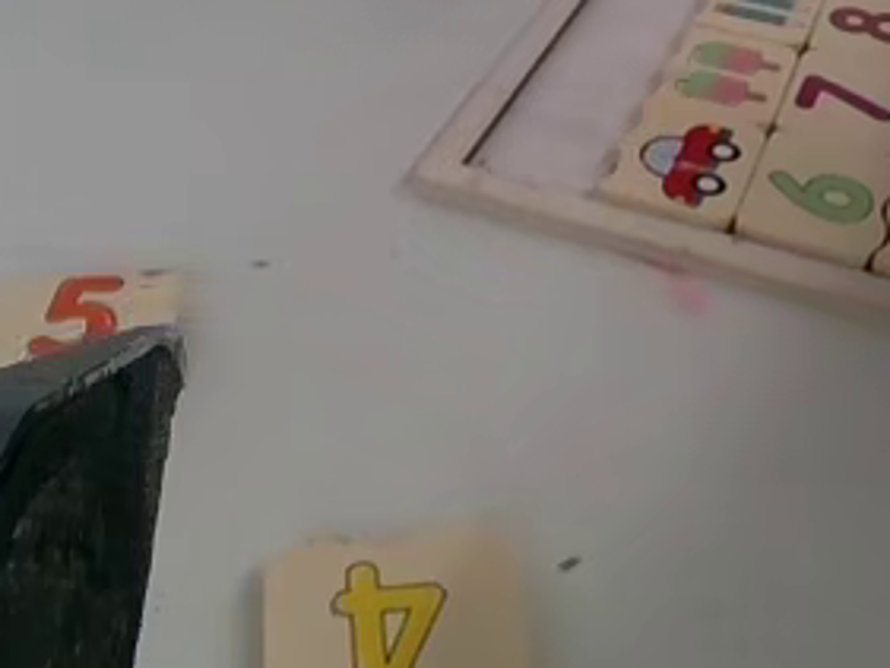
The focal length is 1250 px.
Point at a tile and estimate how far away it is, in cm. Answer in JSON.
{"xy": [406, 628], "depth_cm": 16.9}
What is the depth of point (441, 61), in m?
0.286
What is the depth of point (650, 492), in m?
0.195
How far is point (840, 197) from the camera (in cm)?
24.8
